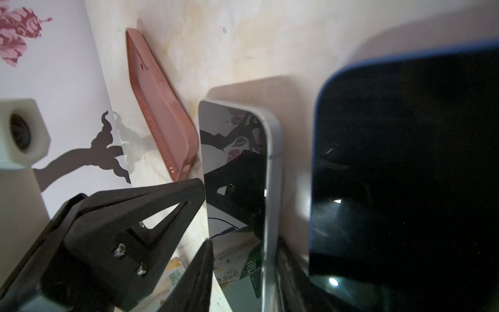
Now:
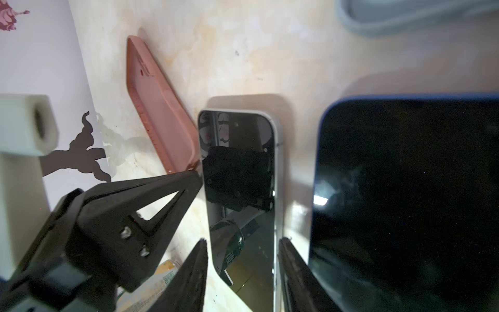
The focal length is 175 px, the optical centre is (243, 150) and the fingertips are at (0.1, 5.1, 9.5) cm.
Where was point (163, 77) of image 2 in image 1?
[158, 69]
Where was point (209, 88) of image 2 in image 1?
[200, 75]
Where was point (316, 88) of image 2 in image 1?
[314, 59]
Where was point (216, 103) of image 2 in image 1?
[211, 96]
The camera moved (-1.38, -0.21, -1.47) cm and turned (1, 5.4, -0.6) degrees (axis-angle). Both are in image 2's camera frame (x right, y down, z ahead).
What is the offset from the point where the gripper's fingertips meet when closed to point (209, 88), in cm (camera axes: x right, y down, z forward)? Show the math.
Same point in image 1: (200, 75)
Lens distortion: small
With the camera's turn undone = (200, 75) rotated by (-1, -5.4, 0.6) degrees = (183, 76)
Disparity in x = 183 − 209 = -26 px
Pixels from centre = 183 − 243 = -60 px
Depth = (focal length × move right − pixels from centre × move ahead) ÷ disparity = (175 × (-1.38) − (-60) × (-1.47)) ÷ (-26) = (-241.5 − 88.2) ÷ (-26) = -329.7 ÷ (-26) = 12.7 cm
Right of the camera ≈ -2.5 cm
Down from the camera ≈ -4.2 cm
Offset = (right, down, depth) − fingertips = (-2.5, -4.2, 12.7) − (0.1, 5.1, 9.5) = (-2.6, -9.3, 3.2) cm
Would closing now pinch that exact spot? no
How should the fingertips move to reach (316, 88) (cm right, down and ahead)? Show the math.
Same point in image 1: (314, 59)
Lens distortion: small
With the camera's turn undone = (314, 59) rotated by (-1, -5.4, 0.6) degrees = (296, 66)
Disparity in y = 66 − 88 = -22 px
Pixels from centre = 66 − 150 = -84 px
Depth = (focal length × move down − pixels from centre × move ahead) ÷ disparity = (175 × (-0.21) − (-84) × (-1.47)) ÷ (-22) = (-36.75 − 123.48) ÷ (-22) = -160.23 ÷ (-22) = 7.3 cm
Right of the camera ≈ 3.0 cm
Down from the camera ≈ -2.4 cm
Offset = (right, down, depth) − fingertips = (3.0, -2.4, 7.3) − (0.1, 5.1, 9.5) = (2.9, -7.5, -2.2) cm
Would closing now pinch that exact spot? no
